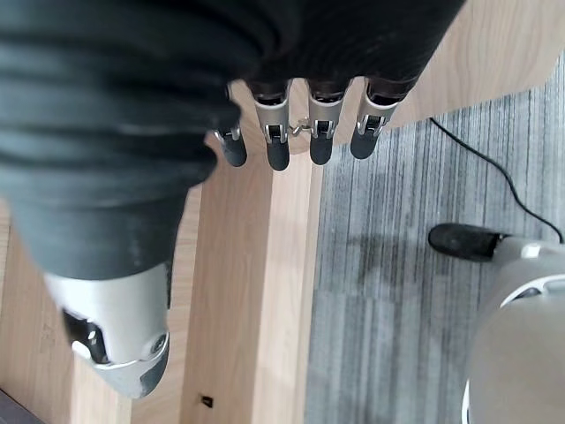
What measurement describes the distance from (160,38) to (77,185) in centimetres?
2.2

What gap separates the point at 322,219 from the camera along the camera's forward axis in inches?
27.33

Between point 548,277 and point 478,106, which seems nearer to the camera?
point 548,277

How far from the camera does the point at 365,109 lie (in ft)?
0.424

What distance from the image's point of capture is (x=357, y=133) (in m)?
0.148

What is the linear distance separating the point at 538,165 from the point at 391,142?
258mm

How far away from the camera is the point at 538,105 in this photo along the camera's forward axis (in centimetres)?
50.2

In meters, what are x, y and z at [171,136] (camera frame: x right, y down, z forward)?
(-0.015, -0.014, 0.043)

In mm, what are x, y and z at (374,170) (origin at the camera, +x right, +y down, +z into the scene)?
(241, -128, 641)

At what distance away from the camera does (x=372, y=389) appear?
60.1cm

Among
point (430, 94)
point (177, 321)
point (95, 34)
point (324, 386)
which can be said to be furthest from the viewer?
point (177, 321)

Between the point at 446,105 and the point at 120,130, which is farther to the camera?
the point at 446,105

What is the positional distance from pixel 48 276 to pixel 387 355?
674 mm

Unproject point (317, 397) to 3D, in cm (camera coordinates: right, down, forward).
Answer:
(11.2, 40.4, 66.1)

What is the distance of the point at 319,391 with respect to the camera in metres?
0.662

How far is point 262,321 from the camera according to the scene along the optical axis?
0.666 meters

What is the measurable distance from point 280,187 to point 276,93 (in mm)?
562

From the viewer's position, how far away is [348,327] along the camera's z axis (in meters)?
0.640

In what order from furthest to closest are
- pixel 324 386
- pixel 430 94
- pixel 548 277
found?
pixel 324 386 → pixel 430 94 → pixel 548 277

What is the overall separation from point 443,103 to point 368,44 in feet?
1.852

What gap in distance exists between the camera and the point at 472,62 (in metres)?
0.404

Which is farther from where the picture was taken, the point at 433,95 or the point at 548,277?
the point at 433,95

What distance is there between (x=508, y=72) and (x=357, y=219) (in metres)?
0.357
